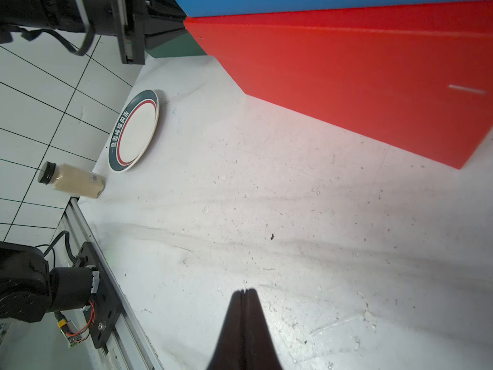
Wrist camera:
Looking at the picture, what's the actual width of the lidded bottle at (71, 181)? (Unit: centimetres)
5.4 cm
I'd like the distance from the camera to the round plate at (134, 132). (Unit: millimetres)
471 mm
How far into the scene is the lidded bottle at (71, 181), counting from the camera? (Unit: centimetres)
44.2 cm
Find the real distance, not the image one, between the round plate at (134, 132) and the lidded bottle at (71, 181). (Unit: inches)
6.3 in
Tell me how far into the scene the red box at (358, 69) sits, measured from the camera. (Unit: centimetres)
12.7 cm
